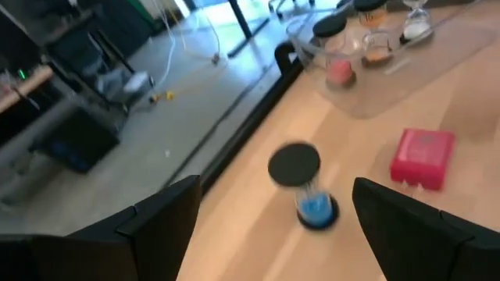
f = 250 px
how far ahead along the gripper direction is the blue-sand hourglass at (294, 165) The blue-sand hourglass at (294, 165) lies ahead of the gripper tips, along the gripper axis, by 10.0cm.
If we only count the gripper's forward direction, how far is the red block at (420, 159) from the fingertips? The along-axis distance from the fingertips to the red block at (420, 159) works out to 13.0cm.
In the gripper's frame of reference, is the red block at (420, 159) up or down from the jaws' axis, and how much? In the tool frame, the vertical correction needed to align with the red block at (420, 159) is 4.4cm down.
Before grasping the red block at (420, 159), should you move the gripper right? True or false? True.
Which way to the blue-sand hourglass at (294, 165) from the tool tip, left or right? Aligning the TCP with the blue-sand hourglass at (294, 165) requires a shift to the right.
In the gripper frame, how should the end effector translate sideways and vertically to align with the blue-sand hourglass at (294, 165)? The alignment correction needed for the blue-sand hourglass at (294, 165) in the end effector's frame is 2.5cm to the right and 3.6cm down.
